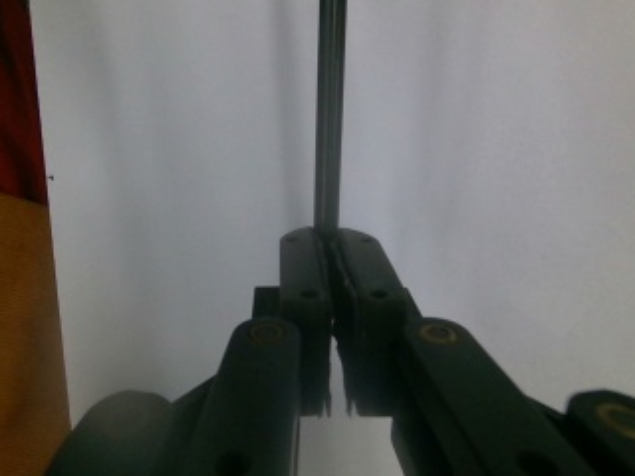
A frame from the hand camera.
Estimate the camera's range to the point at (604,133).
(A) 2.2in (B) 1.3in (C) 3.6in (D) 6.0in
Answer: (D) 6.0in
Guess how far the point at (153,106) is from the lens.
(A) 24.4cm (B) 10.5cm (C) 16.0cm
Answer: (C) 16.0cm
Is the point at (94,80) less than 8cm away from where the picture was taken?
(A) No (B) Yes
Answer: (A) No
